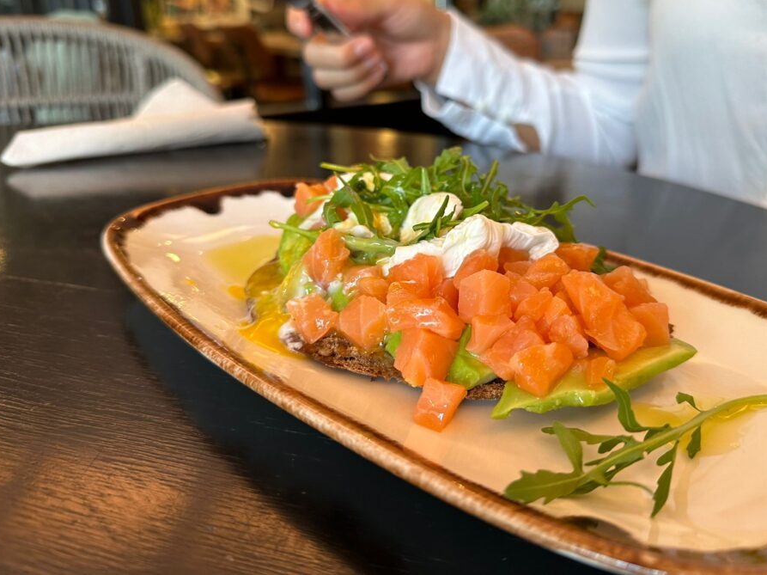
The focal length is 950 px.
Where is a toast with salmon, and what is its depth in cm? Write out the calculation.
Position in the image: (459, 293)
Opposite edges: (281, 245), (693, 351)
Apparent span = √((693 - 281)² + (351 - 245)²) = 425 px
Actual span ≈ 15.3 cm
Distance from the camera = focal length × actual span / apparent span = 950 × 15.3 / 425 = 34.2 cm
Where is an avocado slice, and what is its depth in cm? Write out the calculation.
Position in the image: (597, 394)
Opposite edges: (490, 415), (695, 350)
Apparent span = √((695 - 490)² + (415 - 350)²) = 215 px
Actual span ≈ 7.0 cm
Distance from the camera = focal length × actual span / apparent span = 950 × 7.0 / 215 = 30.9 cm
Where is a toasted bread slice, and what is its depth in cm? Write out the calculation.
Position in the image: (371, 363)
Opposite edges: (283, 339), (502, 394)
Apparent span = √((502 - 283)² + (394 - 339)²) = 226 px
Actual span ≈ 8.0 cm
Distance from the camera = focal length × actual span / apparent span = 950 × 8.0 / 226 = 33.6 cm
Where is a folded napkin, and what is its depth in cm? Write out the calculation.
Position in the image: (141, 130)
Opposite edges: (2, 153), (254, 109)
Apparent span = √((254 - 2)² + (153 - 109)²) = 256 px
Actual span ≈ 17.3 cm
Distance from the camera = focal length × actual span / apparent span = 950 × 17.3 / 256 = 64.2 cm
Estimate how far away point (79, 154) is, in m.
0.600
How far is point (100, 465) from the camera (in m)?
0.280
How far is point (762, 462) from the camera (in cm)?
28.2
